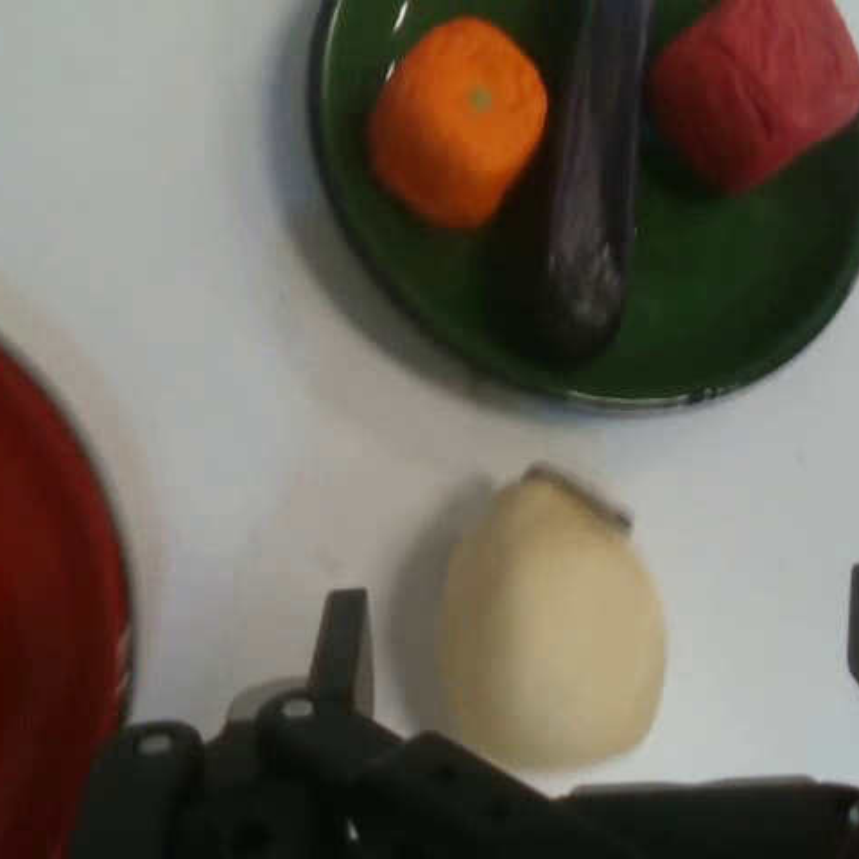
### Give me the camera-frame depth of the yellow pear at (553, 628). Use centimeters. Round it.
The yellow pear at (553, 628) has a depth from the camera of 32 centimeters.

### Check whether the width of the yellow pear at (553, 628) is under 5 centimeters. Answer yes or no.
No

